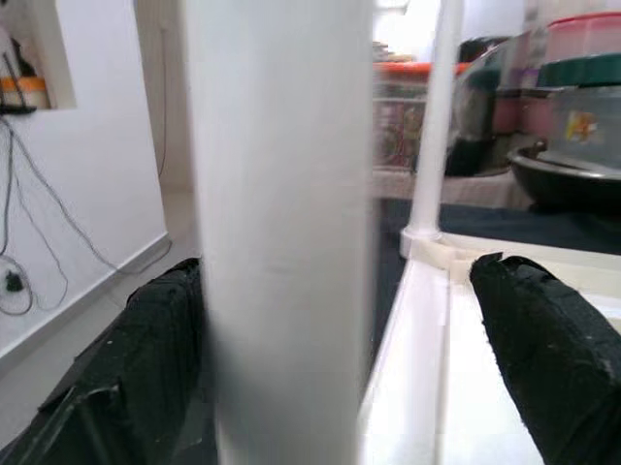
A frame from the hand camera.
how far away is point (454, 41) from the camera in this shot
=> 42.3 cm
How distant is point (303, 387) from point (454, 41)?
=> 44.8 cm
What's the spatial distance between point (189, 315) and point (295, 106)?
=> 4.5 cm
